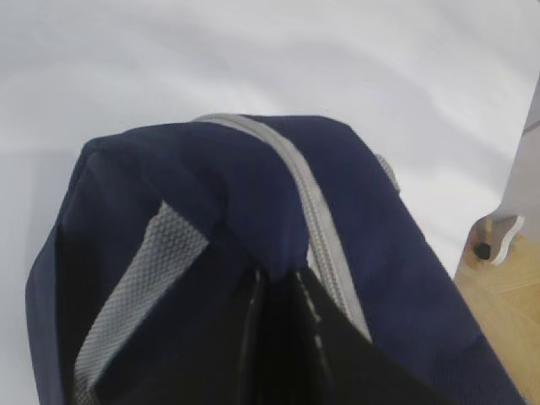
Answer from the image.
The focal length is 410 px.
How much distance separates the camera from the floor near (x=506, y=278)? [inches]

Around 55.3 inches

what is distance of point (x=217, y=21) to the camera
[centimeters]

Around 42.3 centimeters

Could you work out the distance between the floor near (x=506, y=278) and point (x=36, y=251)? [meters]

Around 1.488 meters

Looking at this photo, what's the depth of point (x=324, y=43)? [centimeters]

Around 46.2 centimeters

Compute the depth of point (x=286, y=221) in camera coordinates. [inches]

Around 4.7 inches

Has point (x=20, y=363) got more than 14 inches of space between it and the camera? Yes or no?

No

